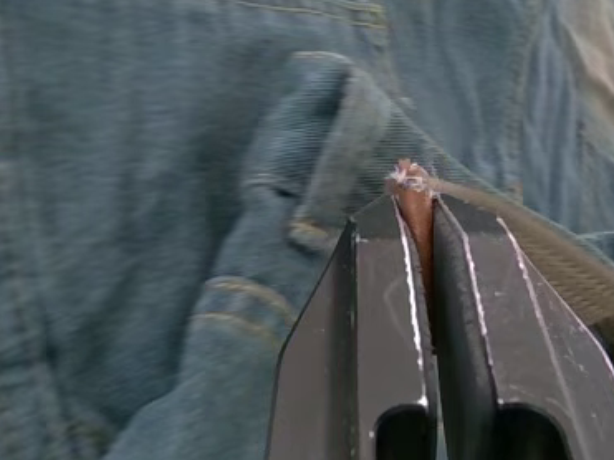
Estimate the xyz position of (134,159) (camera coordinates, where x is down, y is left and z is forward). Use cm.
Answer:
(-1.7, 4.1, 15.9)

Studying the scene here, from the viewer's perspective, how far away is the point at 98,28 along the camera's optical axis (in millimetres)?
158

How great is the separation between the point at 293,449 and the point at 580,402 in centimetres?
2.7

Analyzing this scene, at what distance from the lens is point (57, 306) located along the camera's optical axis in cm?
14.5

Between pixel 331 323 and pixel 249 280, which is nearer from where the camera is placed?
pixel 331 323

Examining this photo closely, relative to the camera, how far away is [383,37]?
0.24 metres

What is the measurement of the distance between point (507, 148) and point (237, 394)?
19.1 centimetres

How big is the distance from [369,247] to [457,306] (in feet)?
0.04

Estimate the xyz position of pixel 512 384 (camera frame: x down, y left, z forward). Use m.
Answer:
(0.015, -0.019, 0.061)

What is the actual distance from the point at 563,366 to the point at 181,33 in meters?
0.14

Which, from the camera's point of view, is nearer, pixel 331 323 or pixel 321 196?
pixel 331 323

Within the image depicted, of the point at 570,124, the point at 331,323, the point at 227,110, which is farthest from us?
the point at 570,124

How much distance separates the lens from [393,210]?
8.8 cm

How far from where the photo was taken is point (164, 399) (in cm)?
15.1

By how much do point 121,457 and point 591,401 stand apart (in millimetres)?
111

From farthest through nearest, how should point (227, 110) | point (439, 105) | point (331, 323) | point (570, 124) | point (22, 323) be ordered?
1. point (570, 124)
2. point (439, 105)
3. point (227, 110)
4. point (22, 323)
5. point (331, 323)

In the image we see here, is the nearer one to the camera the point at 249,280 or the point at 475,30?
the point at 249,280

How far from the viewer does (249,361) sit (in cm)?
15.7

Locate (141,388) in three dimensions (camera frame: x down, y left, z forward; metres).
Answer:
(0.036, 0.037, 0.155)

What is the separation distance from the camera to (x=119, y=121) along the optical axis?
0.16 m

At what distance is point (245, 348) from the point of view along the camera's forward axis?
0.513 feet

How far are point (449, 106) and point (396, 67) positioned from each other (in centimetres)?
3.5

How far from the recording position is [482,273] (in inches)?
2.90
